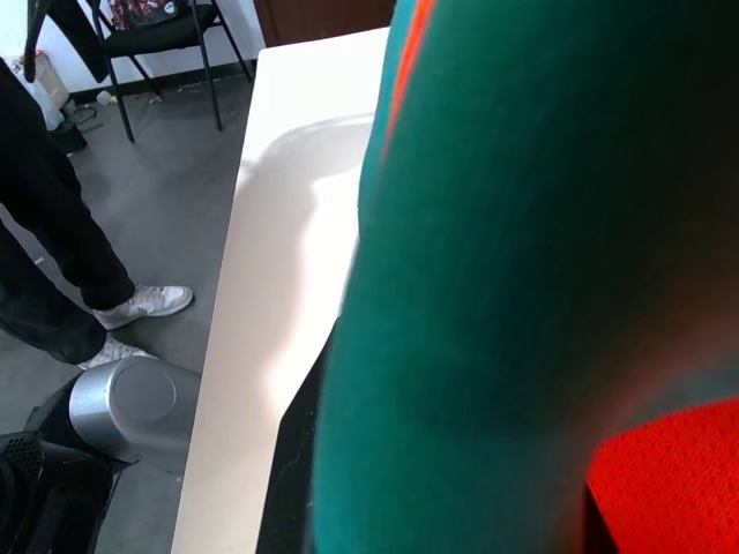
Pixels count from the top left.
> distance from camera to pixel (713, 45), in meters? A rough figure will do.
It's roughly 0.05 meters from the lens.
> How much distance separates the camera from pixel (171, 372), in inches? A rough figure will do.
Estimated at 17 inches.
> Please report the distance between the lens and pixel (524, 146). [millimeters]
54 millimeters from the camera.
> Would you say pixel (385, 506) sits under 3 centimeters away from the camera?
nope
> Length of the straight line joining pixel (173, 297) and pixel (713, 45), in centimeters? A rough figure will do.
I'd say 123 centimeters.
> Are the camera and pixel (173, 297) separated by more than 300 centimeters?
nope
